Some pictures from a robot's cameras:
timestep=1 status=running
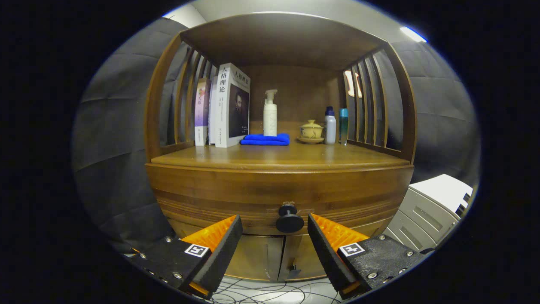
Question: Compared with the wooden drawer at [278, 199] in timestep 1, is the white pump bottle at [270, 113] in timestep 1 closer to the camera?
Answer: No

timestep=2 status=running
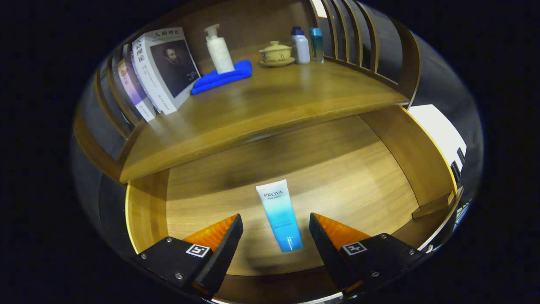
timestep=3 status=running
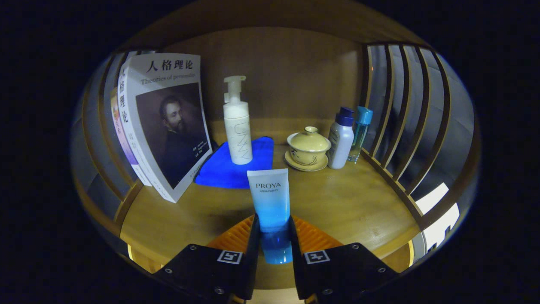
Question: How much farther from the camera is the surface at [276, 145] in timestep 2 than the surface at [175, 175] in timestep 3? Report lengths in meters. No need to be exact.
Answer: 0.08 metres

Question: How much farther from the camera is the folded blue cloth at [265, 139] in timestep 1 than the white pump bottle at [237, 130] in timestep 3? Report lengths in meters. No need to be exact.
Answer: 0.17 metres

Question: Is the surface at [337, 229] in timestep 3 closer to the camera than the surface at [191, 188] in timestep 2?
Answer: Yes

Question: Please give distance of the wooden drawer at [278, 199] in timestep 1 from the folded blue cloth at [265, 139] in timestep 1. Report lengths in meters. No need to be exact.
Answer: About 0.22 metres

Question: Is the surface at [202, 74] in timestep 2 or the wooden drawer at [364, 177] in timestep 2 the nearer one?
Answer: The wooden drawer at [364, 177] in timestep 2

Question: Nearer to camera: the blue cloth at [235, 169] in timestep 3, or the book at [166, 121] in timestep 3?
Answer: The book

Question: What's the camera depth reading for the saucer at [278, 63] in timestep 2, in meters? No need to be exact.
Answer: About 0.26 metres

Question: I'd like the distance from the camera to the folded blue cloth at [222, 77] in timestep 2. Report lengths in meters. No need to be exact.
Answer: About 0.24 metres

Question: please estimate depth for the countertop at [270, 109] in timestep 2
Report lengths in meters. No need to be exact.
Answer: About 0.15 metres

